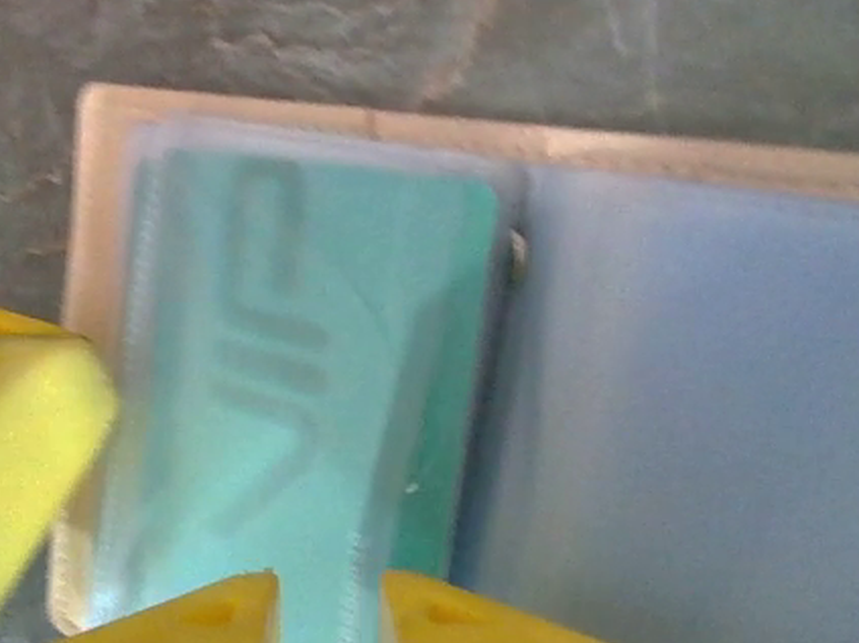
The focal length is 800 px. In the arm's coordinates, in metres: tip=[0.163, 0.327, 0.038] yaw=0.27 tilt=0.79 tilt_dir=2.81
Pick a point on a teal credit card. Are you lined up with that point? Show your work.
Teal credit card: at (309, 297)
Going straight down, the gripper lands at: (403, 573)
Gap right in the picture ≈ -0.016 m
Gap up in the picture ≈ 0.037 m
Picture right, in the arm's axes = (cos(yaw), sin(yaw)) = (cos(0.27), sin(0.27)) = (0.964, 0.267)
Picture up, in the arm's axes = (-sin(yaw), cos(yaw)) = (-0.267, 0.964)
Move = gap right * picture right + gap up * picture up = -0.016 * (0.964, 0.267) + 0.037 * (-0.267, 0.964) = (-0.025, 0.031) m
Target = tip + move = (0.163, 0.327) + (-0.025, 0.031) = (0.138, 0.358) m
Length of the move = sqrt((-0.025)^2 + 0.031^2) = 0.040 m
Lined up (within 0.02 m)? 0.040 >= 0.02, so no
